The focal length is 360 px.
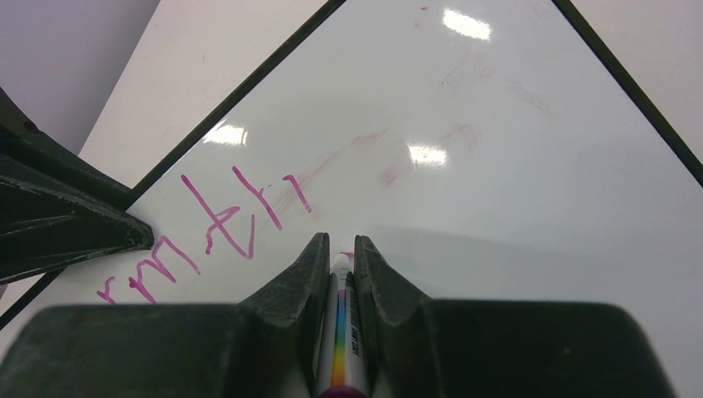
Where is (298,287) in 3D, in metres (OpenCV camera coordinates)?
(-0.012, 0.022, 0.088)

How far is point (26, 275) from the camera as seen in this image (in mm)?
175

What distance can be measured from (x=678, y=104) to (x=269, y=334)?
0.350 m

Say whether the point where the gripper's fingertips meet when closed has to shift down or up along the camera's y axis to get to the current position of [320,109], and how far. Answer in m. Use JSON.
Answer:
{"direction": "up", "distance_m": 0.062}

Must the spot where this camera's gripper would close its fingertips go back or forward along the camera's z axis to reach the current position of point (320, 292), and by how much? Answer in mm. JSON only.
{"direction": "back", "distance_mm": 60}

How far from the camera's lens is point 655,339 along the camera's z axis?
17.5 cm

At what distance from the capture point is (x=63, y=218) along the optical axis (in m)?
0.174

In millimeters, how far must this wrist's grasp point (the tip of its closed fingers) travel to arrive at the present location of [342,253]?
37

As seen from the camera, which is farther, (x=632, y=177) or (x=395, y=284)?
(x=632, y=177)

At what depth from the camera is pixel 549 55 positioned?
0.539ft

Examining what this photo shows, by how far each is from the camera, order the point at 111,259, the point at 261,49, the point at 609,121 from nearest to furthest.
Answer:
the point at 609,121
the point at 111,259
the point at 261,49

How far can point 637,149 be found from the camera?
6.47 inches

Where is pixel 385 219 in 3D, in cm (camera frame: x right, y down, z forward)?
(1.8, 1.0, 18.1)

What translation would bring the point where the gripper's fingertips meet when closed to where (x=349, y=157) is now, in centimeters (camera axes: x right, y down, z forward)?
(0.3, -3.8, 3.0)

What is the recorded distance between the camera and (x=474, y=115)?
171 mm

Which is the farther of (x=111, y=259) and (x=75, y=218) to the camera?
(x=111, y=259)

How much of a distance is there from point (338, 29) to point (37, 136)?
0.165 m

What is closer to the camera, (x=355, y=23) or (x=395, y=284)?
(x=395, y=284)

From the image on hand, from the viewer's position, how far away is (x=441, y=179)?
17.6 centimetres

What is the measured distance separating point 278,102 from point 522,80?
11.8 cm

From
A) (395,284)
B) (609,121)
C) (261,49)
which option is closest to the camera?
(395,284)

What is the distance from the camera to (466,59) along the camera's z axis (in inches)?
6.65

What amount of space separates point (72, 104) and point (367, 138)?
25.89 inches

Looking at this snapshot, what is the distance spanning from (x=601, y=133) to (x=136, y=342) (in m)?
0.196

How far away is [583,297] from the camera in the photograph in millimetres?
176

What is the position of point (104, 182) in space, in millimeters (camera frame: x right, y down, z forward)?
(-132, -9, 193)

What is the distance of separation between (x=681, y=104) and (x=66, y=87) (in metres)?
0.800
